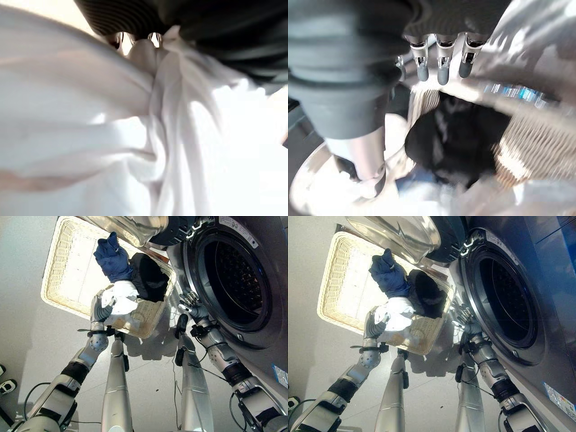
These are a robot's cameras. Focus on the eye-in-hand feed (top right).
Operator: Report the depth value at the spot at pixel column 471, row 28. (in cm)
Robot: Depth: 7.6 cm.
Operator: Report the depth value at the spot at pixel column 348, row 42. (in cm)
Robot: Depth: 4.7 cm.
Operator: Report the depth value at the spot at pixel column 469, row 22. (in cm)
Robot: Depth: 7.1 cm.
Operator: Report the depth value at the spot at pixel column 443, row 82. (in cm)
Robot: Depth: 19.0 cm.
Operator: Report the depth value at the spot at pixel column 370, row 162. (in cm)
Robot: Depth: 9.3 cm.
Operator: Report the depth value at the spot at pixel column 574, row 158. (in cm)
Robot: Depth: 26.6 cm.
